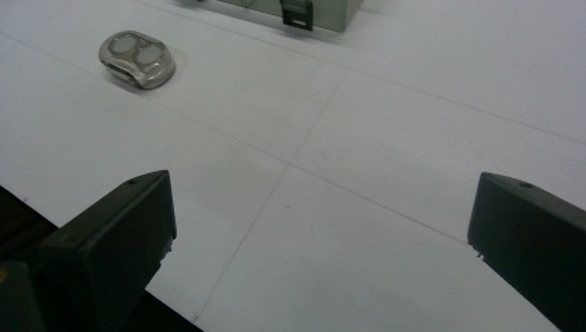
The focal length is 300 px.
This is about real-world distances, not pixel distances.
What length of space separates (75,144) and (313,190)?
0.608 ft

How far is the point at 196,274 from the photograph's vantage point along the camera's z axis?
17.6cm

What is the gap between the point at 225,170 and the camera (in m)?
0.204

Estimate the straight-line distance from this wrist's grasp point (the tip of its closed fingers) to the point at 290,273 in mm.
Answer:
81

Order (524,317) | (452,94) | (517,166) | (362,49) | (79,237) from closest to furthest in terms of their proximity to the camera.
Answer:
(79,237), (524,317), (517,166), (452,94), (362,49)

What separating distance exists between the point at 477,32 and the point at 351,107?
0.410ft

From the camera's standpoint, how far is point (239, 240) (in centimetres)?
18.2

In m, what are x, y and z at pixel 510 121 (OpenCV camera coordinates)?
(0.147, -0.030, 0.201)

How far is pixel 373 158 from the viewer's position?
0.648 feet

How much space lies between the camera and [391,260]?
0.554 feet

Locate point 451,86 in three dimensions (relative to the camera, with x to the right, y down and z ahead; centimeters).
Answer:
(11.5, -5.8, 21.7)

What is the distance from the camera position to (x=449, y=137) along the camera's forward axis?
199 millimetres

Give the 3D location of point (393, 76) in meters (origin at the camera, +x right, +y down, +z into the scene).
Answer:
(0.076, -0.067, 0.226)

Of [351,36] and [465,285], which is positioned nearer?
[465,285]

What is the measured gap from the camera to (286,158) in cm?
20.4

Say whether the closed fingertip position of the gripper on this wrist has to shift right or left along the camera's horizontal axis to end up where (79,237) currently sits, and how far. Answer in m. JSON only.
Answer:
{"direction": "left", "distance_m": 0.050}

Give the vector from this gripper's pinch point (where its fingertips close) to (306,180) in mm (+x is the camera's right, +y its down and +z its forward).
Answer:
(0, 3, 83)

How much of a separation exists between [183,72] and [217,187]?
11.3 centimetres

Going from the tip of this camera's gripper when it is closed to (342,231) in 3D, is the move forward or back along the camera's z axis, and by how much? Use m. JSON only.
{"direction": "forward", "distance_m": 0.066}

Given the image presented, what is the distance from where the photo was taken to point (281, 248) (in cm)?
17.8

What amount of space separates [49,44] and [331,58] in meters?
0.269

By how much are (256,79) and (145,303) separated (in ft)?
0.560

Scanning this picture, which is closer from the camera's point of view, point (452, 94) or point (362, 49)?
point (452, 94)

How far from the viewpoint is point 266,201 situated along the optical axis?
0.629 feet

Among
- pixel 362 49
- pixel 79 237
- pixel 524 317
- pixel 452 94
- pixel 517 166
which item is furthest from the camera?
pixel 362 49

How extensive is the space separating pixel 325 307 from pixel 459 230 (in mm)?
89
